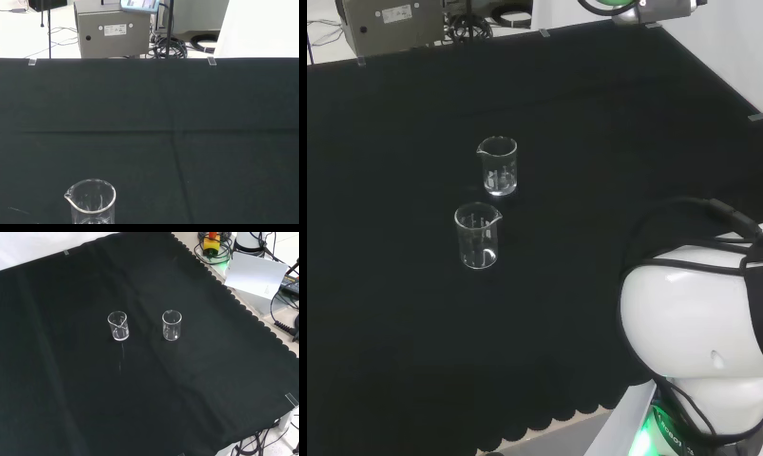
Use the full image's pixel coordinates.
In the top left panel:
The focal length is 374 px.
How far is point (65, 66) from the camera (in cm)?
101.7
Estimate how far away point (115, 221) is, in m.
0.62
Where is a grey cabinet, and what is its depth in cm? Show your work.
Pixel: (114, 28)
Opposite edges: (77, 29), (149, 29)
Span in the image = 149 - 77 = 72 px
Real span ≈ 43.1 cm
Depth = focal length · real span / span in the image = 374 · 43.1 / 72 = 223.9 cm
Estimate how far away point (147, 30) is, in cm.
227.0
